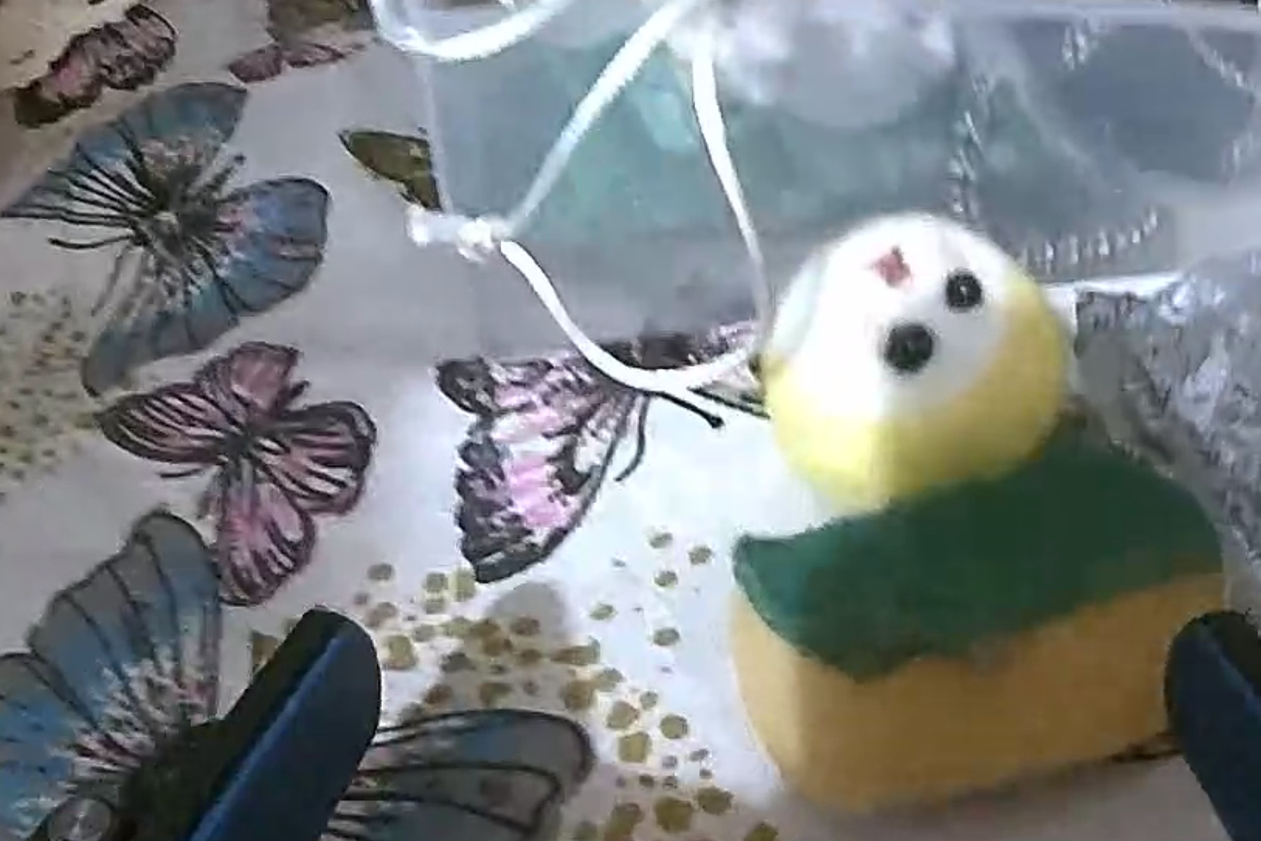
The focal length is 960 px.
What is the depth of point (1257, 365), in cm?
14.2
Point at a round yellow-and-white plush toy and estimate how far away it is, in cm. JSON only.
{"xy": [915, 353], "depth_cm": 14.1}
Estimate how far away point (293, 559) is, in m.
0.139
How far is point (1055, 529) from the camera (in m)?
0.121
